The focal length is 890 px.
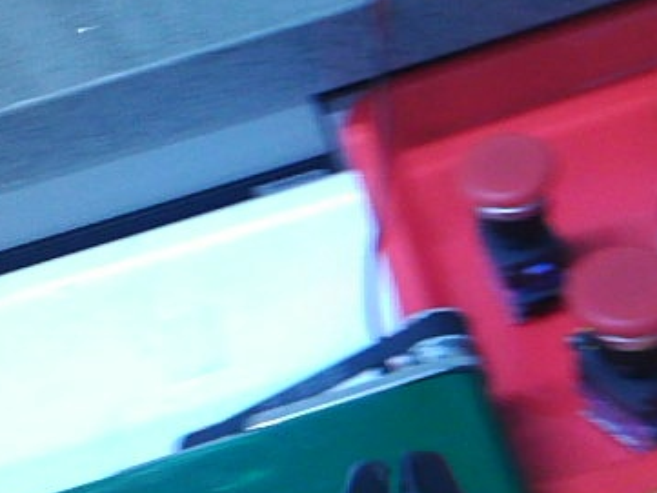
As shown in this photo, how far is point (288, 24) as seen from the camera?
0.408 m

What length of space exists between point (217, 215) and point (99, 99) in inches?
3.57

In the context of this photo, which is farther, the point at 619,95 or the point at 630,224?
the point at 619,95

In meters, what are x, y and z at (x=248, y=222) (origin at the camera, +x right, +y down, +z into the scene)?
(-0.041, -0.012, 0.469)

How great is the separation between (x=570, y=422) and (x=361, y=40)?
196 mm

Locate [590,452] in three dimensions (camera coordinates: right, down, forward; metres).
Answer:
(0.097, 0.076, 0.325)

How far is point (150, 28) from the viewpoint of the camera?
1.428ft

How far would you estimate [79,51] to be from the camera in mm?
437

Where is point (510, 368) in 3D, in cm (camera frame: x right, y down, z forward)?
(7.4, 5.0, 36.0)

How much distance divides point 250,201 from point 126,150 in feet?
0.252

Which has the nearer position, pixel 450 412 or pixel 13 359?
pixel 450 412

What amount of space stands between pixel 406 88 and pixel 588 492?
9.15 inches

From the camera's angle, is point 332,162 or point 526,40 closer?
point 526,40

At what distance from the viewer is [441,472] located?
10.9cm

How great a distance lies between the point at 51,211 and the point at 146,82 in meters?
0.104

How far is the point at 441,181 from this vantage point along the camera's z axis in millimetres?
450

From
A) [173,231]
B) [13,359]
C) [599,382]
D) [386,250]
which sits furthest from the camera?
[173,231]

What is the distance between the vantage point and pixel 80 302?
0.462m

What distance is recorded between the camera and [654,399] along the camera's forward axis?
0.963ft

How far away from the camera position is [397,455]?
0.270m

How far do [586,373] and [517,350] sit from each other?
0.188 feet

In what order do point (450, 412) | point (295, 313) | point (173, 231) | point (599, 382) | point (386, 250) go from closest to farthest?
point (450, 412)
point (599, 382)
point (386, 250)
point (295, 313)
point (173, 231)

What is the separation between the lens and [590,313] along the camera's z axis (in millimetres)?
278
